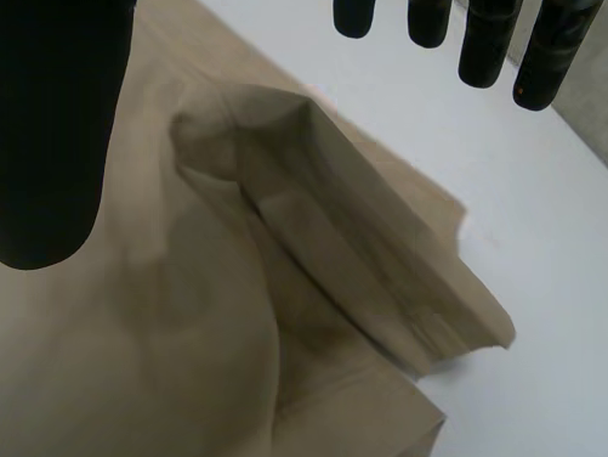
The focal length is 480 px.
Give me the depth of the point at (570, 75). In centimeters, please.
~60.9 cm

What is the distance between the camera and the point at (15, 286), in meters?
~0.188 m

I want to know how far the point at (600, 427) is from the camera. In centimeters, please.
~29.9 cm

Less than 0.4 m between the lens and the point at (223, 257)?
Yep

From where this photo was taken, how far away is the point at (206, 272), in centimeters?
~22.1 cm

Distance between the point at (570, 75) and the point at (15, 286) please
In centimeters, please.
~66.8 cm

